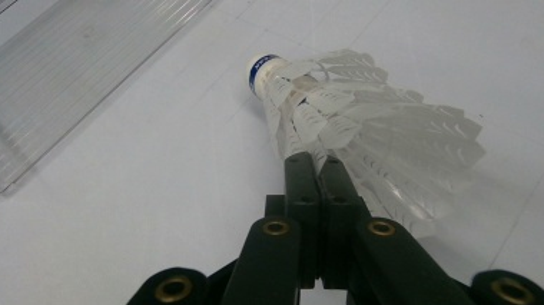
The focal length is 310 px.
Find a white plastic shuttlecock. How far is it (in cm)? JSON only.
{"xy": [414, 186], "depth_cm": 12.6}
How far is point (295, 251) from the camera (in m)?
0.067
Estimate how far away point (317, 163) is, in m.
0.110
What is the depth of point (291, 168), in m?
0.100
